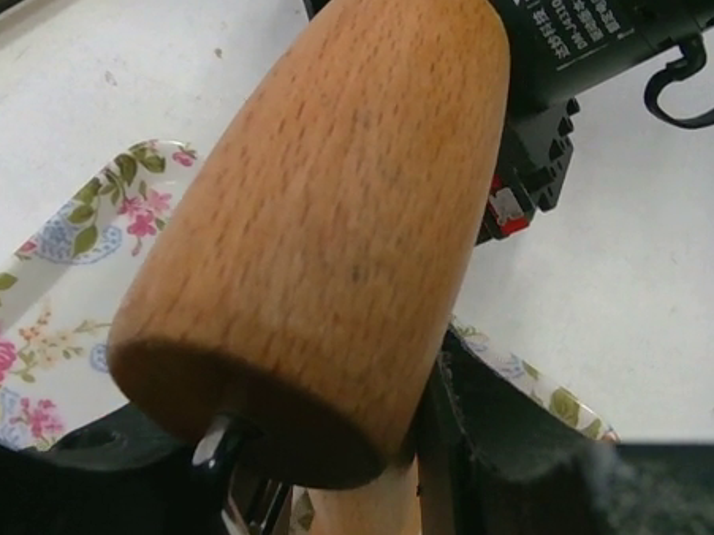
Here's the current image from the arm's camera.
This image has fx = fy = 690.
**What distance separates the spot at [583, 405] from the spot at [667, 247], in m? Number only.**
0.085

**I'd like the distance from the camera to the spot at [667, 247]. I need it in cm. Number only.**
29.0

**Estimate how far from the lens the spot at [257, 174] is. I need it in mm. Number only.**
74

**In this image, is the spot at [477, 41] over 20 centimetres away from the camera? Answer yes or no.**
no

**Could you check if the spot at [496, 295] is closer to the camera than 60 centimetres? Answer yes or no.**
yes

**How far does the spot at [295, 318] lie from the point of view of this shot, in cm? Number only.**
6.7

